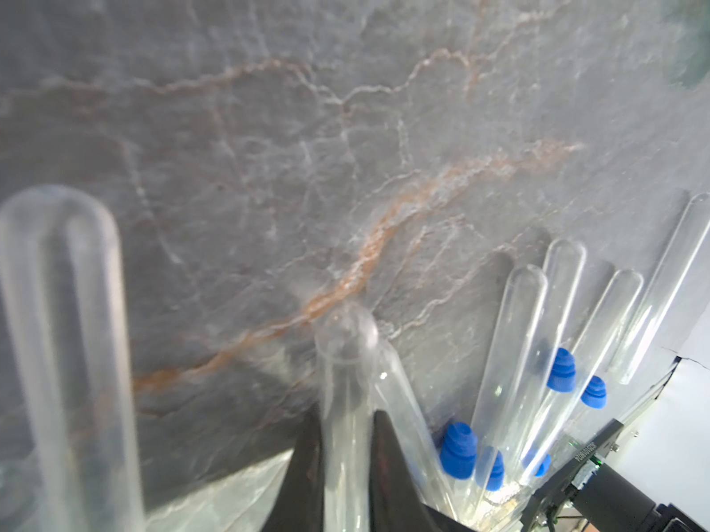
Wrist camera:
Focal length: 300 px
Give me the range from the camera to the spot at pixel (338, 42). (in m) approx. 0.057 m
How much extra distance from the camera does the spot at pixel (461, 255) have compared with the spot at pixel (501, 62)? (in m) approx. 0.022 m
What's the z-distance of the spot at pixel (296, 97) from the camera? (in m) approx. 0.057 m
